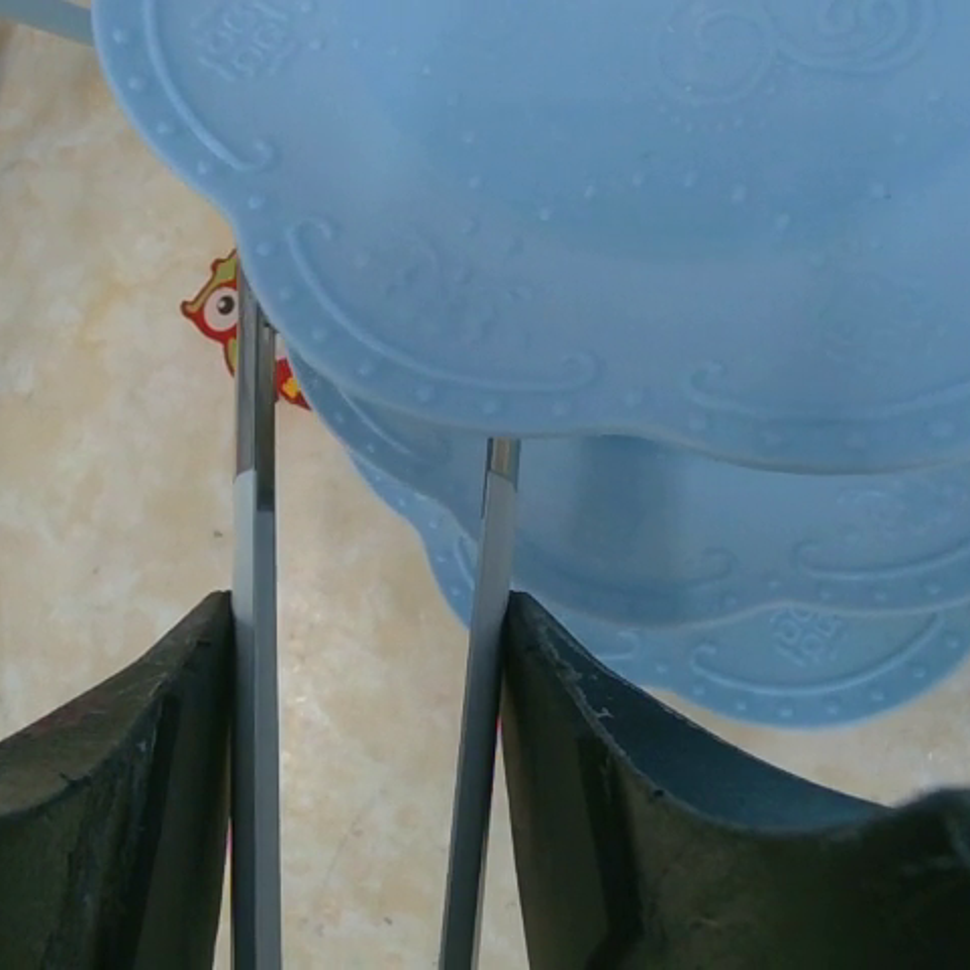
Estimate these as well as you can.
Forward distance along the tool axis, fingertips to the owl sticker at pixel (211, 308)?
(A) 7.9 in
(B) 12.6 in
A
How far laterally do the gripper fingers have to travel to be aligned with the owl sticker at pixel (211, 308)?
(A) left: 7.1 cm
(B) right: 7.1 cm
A
